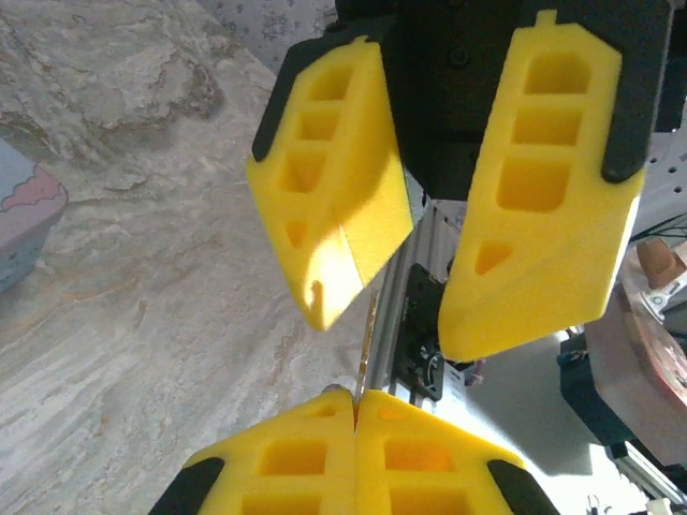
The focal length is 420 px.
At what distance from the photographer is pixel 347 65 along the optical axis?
0.098 m

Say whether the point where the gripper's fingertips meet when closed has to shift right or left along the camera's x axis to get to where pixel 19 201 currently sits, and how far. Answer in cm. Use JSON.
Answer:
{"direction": "left", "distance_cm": 17.1}

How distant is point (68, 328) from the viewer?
26.6 cm

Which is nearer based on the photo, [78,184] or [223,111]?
[78,184]

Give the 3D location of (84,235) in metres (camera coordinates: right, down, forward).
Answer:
(-0.194, -0.017, 0.306)

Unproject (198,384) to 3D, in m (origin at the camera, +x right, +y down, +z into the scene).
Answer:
(-0.109, 0.092, 0.303)

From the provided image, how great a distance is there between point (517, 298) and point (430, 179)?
83mm

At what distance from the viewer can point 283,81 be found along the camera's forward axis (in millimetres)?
104

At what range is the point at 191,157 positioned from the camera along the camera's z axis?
427 millimetres

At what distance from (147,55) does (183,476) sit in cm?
52.4

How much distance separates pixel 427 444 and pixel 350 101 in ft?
0.234

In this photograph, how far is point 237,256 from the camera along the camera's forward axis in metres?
0.395

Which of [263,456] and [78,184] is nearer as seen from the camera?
[263,456]

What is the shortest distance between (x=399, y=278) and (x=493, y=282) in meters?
0.505

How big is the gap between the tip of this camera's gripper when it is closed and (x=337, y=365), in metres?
0.320

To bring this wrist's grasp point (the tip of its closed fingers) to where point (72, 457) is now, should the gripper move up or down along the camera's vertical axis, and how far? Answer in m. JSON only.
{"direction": "down", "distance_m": 0.076}

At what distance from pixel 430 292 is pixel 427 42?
476 mm

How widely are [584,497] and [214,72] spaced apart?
756mm

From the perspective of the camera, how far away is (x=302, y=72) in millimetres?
102

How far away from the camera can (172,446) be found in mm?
269

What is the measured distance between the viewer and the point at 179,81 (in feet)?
1.580

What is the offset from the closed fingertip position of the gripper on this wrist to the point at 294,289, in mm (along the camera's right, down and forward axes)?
(-12, -29, -13)

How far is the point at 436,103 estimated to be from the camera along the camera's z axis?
0.125 m

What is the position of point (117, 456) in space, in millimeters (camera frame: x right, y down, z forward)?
(-137, 118, 247)

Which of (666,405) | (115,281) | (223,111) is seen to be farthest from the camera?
(666,405)

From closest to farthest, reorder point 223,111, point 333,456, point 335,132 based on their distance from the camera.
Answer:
point 333,456, point 335,132, point 223,111

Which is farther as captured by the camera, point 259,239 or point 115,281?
point 259,239
